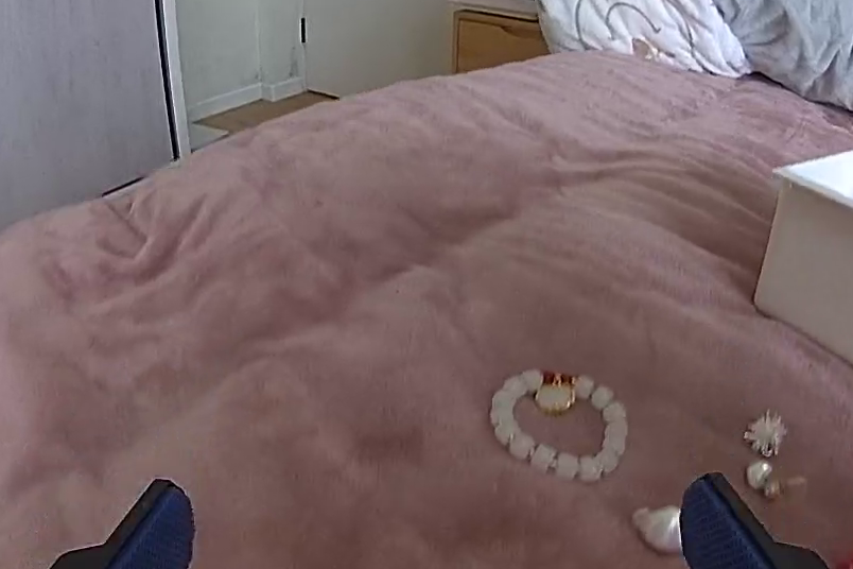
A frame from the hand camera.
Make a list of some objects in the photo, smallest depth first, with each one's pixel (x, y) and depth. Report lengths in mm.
pearl pendant: [660, 529]; 235 mm
white bead bracelet: [555, 393]; 300 mm

